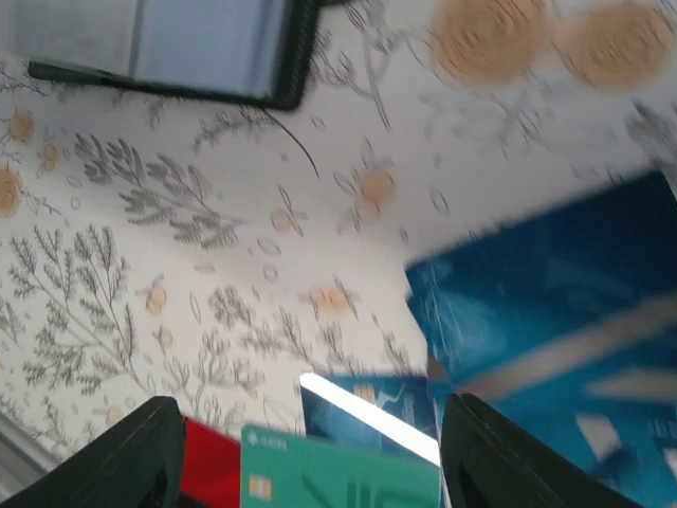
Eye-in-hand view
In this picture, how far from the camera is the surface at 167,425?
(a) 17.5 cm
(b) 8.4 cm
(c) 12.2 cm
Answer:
b
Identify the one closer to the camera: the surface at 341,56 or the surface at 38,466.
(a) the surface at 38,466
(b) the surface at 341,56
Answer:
b
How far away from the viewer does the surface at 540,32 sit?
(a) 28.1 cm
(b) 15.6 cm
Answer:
b
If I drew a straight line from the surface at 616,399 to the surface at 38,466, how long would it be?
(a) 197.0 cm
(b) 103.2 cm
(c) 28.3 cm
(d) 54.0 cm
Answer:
c
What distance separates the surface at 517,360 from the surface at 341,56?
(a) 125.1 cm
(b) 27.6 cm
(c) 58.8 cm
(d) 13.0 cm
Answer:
d
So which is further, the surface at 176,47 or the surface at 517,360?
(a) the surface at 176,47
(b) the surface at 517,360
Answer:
a
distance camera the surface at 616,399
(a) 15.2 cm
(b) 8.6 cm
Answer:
a
